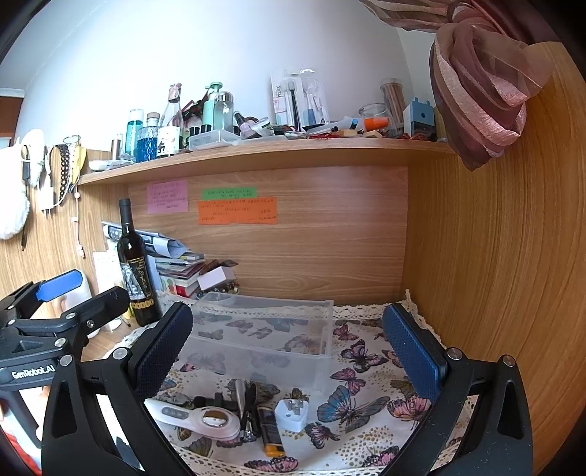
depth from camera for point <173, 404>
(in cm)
22.6 cm.
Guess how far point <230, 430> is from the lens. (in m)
0.180 m.
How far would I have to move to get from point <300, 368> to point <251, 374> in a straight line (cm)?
Approximately 7.8 cm.
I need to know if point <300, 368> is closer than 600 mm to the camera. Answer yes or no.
Yes
